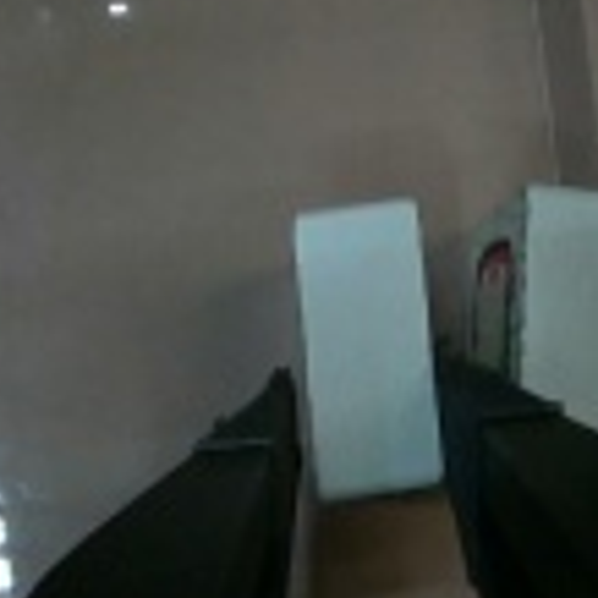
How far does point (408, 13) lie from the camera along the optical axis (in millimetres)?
163

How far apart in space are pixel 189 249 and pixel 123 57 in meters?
0.03

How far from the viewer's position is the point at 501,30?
0.536ft

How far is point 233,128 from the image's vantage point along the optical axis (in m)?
0.16

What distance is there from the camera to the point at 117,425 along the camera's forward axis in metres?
0.16

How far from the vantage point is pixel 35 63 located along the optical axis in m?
0.16

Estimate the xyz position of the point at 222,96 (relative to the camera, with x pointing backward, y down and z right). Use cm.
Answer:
(-16.2, -2.9, -1.4)

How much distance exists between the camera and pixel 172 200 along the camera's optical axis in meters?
0.16

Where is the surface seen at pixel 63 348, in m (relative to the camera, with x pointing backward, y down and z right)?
(-0.160, 0.007, -0.043)

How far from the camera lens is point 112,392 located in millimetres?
160

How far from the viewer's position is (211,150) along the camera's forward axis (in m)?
0.16

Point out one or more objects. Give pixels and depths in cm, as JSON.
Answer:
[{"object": "pink plate", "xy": [145, 172], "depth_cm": 16.1}]
